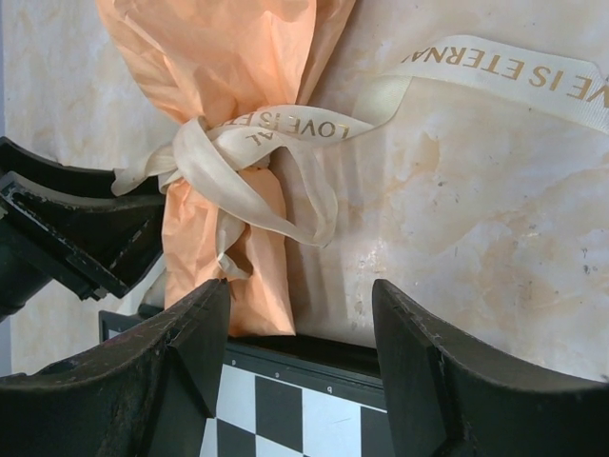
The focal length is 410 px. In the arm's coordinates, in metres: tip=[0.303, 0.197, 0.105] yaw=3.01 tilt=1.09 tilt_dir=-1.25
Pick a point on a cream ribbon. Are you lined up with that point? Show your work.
Cream ribbon: pixel (553, 83)
Spot straight below the gripper: (408, 277)
Offset right in the picture ≈ 0.071 m
Offset up in the picture ≈ 0.085 m
Picture right, in the arm's axes = (cos(yaw), sin(yaw)) = (cos(3.01), sin(3.01)) = (-0.991, 0.131)
Picture up, in the arm's axes = (-sin(yaw), cos(yaw)) = (-0.131, -0.991)
Move = offset right × picture right + offset up × picture up = 0.071 × (-0.991, 0.131) + 0.085 × (-0.131, -0.991) = (-0.081, -0.075) m
New position = tip + move = (0.303, 0.197) + (-0.081, -0.075) = (0.222, 0.122) m
Distance to move = √((-0.081)² + (-0.075)²) = 0.110 m
Lined up (within 0.02 m)? 0.110 ≥ 0.02, so no
